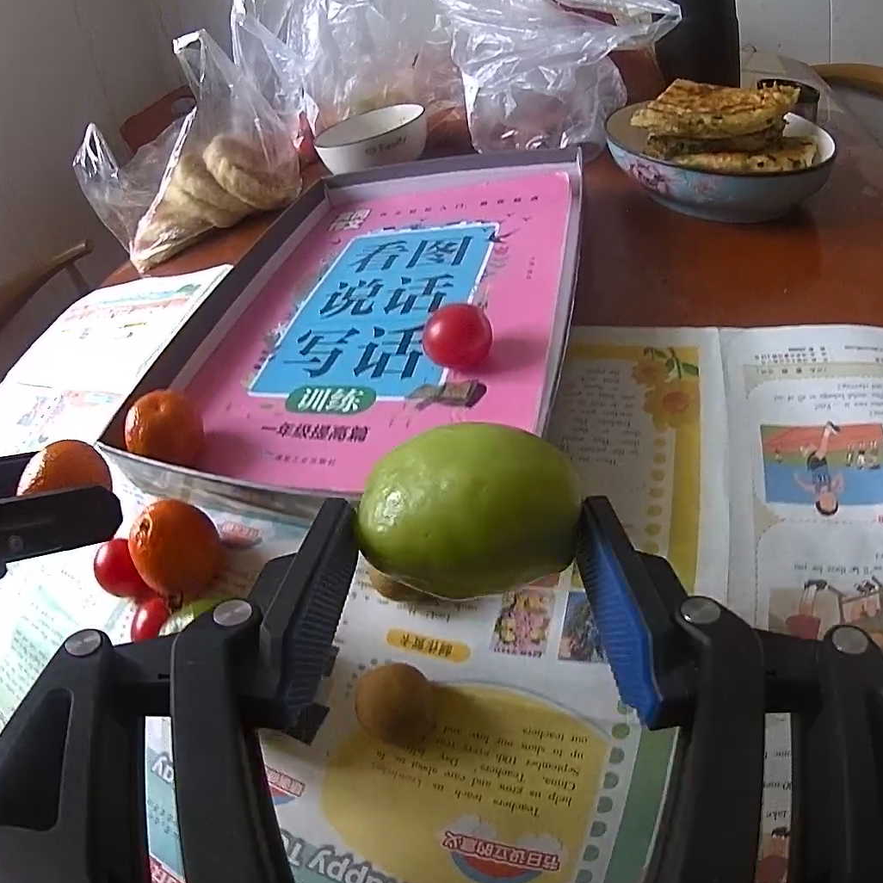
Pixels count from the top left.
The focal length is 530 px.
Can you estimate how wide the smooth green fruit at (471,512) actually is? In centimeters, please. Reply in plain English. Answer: The real width of the smooth green fruit at (471,512) is roughly 5 cm.
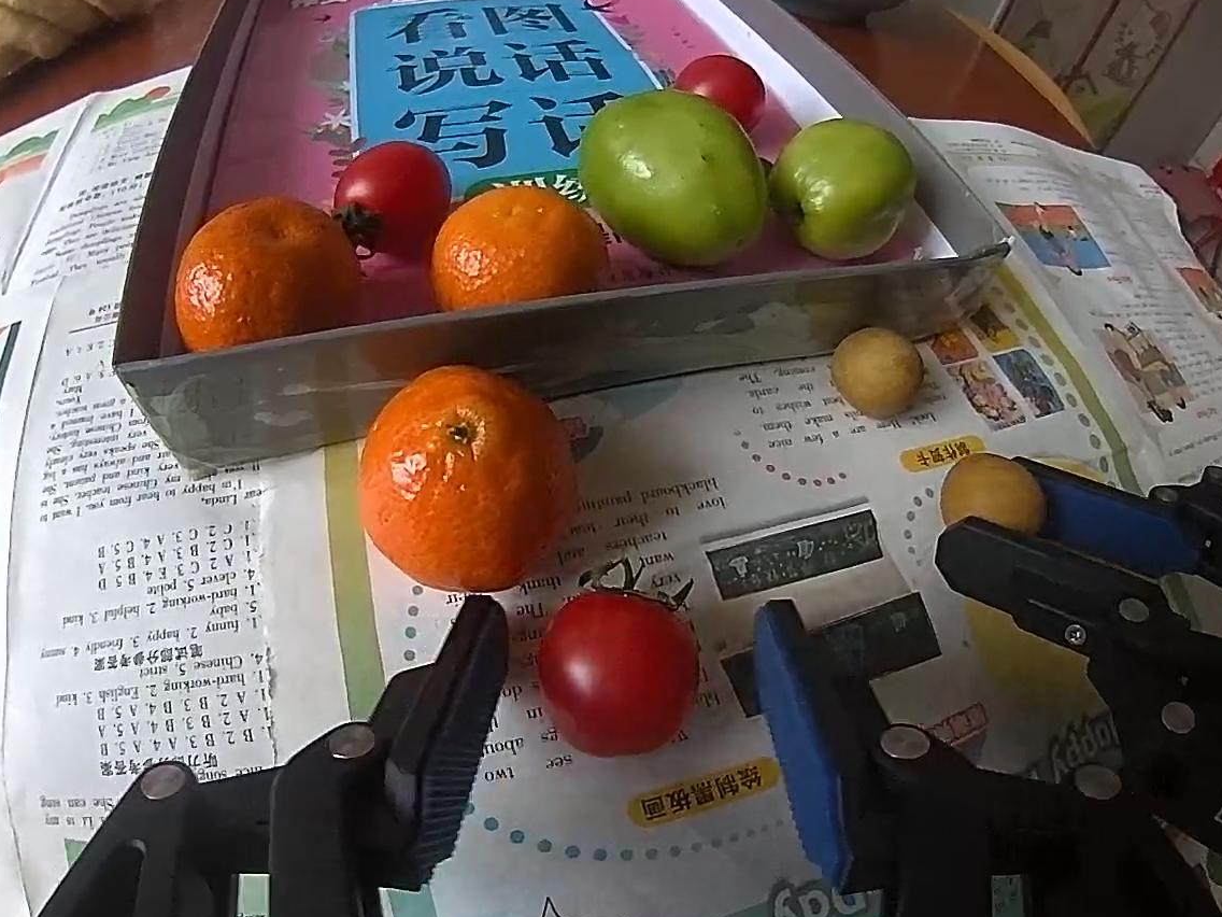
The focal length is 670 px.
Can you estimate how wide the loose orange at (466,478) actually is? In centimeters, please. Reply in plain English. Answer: The real width of the loose orange at (466,478) is roughly 4 cm.
